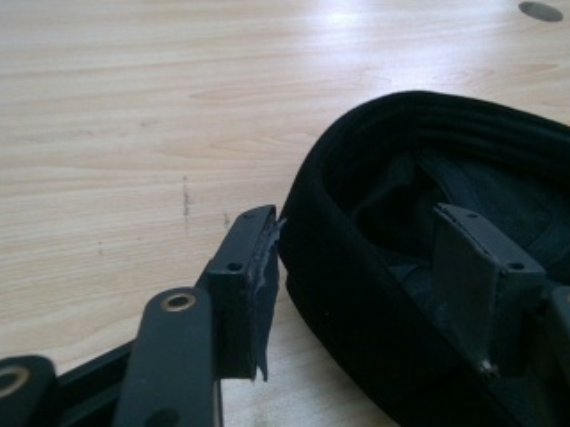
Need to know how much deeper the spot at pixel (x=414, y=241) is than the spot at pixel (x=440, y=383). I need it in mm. 105mm
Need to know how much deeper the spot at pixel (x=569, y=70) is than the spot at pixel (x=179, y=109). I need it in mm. 58mm
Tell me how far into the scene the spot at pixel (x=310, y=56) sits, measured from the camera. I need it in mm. 326mm
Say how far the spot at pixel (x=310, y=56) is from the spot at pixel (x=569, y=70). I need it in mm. 238mm
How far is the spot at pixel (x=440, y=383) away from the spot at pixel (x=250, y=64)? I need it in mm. 285mm
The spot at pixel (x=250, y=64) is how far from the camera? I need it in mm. 314mm
